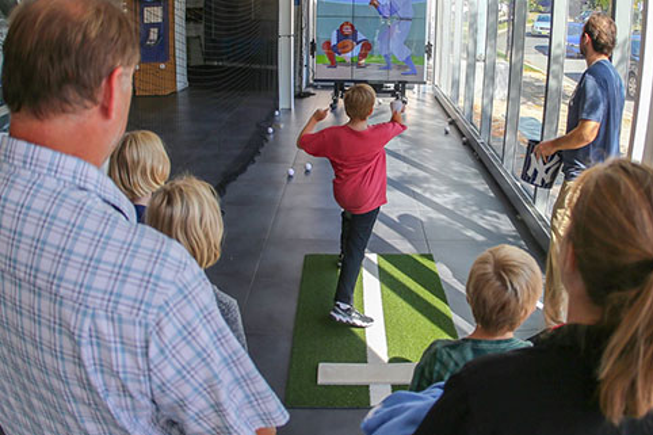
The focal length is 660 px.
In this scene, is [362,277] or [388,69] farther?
[388,69]

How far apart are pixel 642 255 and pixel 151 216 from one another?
5.20ft

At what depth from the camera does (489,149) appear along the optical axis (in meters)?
7.27

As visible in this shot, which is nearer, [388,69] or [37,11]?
[37,11]

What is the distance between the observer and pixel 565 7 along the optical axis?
5003mm

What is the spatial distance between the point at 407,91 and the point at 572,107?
28.5ft

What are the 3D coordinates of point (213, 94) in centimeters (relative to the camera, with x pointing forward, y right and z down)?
(1233, -210, -231)

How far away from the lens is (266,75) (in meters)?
14.0

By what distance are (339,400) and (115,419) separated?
7.55 ft

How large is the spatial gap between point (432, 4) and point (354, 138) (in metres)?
9.69

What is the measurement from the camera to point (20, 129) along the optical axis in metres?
1.07

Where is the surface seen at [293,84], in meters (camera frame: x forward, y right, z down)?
(10.57, -0.53, -2.14)

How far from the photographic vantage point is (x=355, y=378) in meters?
3.42

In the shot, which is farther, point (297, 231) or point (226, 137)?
point (226, 137)

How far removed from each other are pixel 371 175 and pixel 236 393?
2639 millimetres

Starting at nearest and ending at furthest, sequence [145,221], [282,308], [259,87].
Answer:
[145,221] < [282,308] < [259,87]

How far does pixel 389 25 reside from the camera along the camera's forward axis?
8.71 meters

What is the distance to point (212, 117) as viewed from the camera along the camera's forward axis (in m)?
10.2

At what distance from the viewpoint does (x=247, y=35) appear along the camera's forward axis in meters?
13.9

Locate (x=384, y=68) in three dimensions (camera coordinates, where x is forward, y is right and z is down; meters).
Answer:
(8.81, 0.78, -2.02)

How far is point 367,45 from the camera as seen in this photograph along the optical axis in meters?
8.79

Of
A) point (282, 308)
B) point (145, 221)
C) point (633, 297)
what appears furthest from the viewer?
point (282, 308)

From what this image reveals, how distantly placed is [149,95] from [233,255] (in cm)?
796
